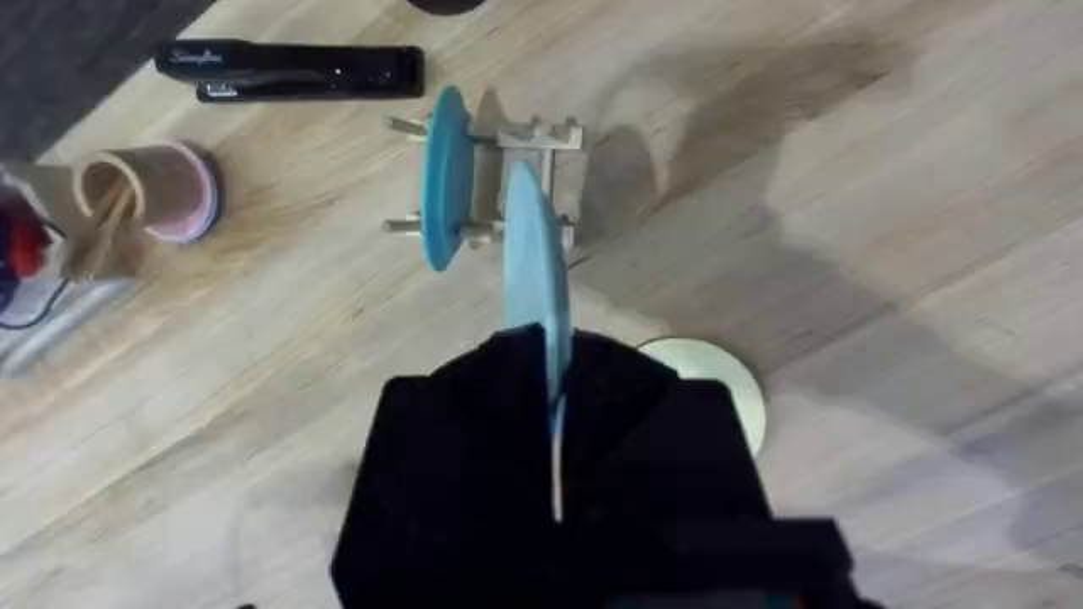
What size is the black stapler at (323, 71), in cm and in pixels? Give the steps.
Actual span ≈ 18.1 cm
Opposite edges: (159, 71), (423, 71)
Apparent span = 423 - 159 = 264 px
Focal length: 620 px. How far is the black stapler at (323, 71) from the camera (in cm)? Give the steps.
Distance from the camera = focal length × actual span / apparent span = 620 × 18.1 / 264 = 42.5 cm
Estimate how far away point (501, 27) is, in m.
0.43
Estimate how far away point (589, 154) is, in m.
0.43
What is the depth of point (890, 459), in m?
0.42
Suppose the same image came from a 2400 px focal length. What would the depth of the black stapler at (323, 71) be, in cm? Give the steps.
Distance from the camera = focal length × actual span / apparent span = 2400 × 18.1 / 264 = 164.5 cm
